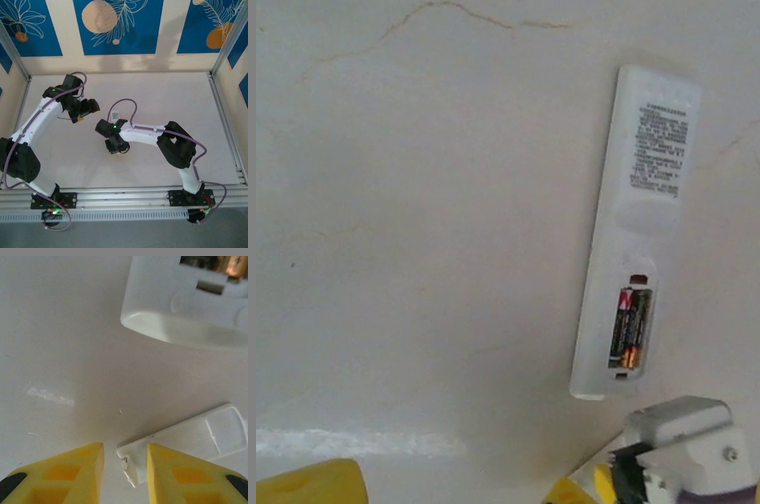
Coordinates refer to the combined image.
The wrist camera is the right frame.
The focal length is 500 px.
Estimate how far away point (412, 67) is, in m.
0.22
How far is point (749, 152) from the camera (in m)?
0.31
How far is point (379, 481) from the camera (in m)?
0.26
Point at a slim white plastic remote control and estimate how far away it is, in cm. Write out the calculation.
Pixel: (641, 236)
Edges: (610, 394), (662, 73)
Apparent span = sqrt((662 - 610)^2 + (394 - 73)^2) = 325 px
Physical span: about 17.5 cm
Distance = focal length * physical span / apparent span = 500 * 17.5 / 325 = 26.9 cm
